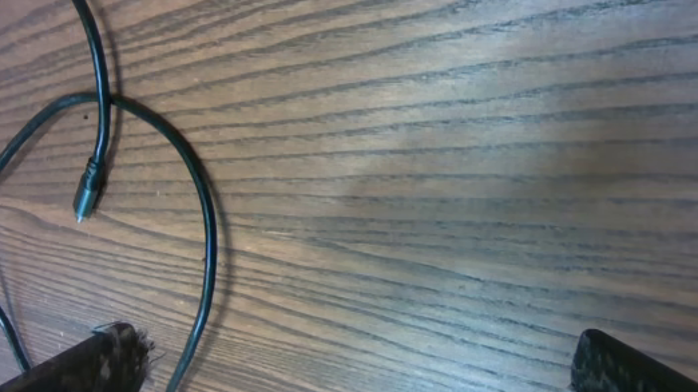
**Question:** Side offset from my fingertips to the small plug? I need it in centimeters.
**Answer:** left by 14.0 cm

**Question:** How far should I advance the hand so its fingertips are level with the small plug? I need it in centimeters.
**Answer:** roughly 12.7 cm

